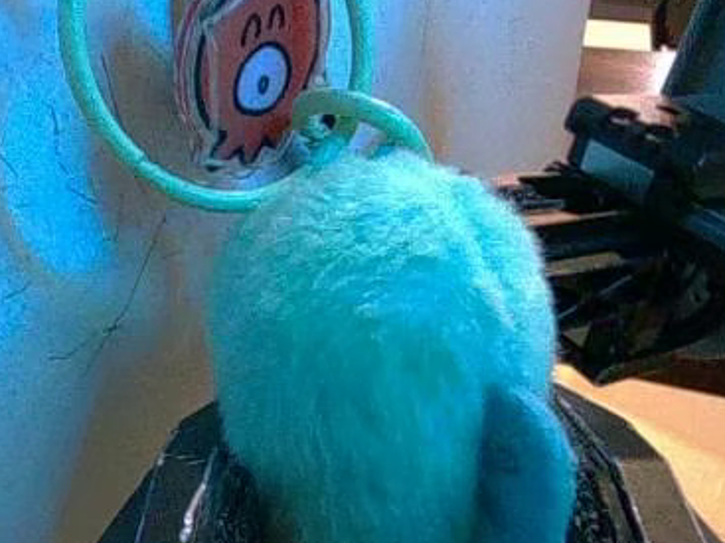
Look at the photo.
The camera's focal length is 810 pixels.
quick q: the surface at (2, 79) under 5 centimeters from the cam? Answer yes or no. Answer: no
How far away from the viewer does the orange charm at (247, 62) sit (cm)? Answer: 11.3 centimeters
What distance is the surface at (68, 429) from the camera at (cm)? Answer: 11.6 centimeters
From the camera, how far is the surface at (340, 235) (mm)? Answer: 81 millimeters
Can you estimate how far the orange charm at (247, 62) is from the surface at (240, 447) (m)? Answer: 0.057 meters
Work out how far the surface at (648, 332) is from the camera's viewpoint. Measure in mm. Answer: 167 millimeters
